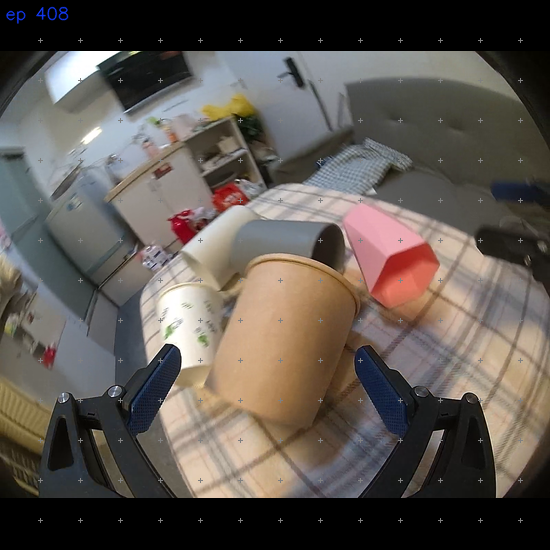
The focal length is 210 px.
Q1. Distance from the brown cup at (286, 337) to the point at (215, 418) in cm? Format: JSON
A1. {"answer_cm": 11.7}

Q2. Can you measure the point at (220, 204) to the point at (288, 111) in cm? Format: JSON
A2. {"answer_cm": 95.5}

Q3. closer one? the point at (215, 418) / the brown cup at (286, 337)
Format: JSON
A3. {"answer": "brown cup at (286, 337)"}

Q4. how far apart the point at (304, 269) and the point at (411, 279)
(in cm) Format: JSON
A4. {"answer_cm": 11.8}

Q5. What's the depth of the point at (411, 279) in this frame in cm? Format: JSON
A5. {"answer_cm": 15.9}

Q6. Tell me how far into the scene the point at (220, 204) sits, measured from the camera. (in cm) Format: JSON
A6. {"answer_cm": 155.5}

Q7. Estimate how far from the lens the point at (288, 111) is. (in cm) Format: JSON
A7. {"answer_cm": 122.9}

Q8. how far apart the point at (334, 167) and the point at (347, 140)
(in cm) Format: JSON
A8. {"answer_cm": 30.0}

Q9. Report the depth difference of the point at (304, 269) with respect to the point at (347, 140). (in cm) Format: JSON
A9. {"answer_cm": -73.9}

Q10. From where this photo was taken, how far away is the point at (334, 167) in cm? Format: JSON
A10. {"answer_cm": 77.4}

